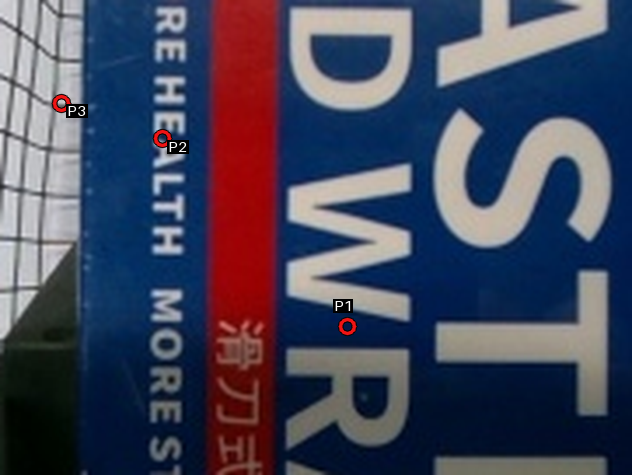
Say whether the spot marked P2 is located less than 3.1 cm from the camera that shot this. no
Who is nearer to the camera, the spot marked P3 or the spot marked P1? the spot marked P1
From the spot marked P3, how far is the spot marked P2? 18 cm
